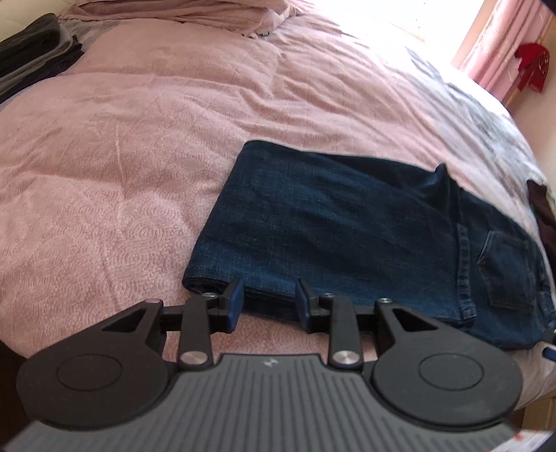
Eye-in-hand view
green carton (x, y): Not found
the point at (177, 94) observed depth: 347mm
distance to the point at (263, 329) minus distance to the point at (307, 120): -190mm
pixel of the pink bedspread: (121, 156)
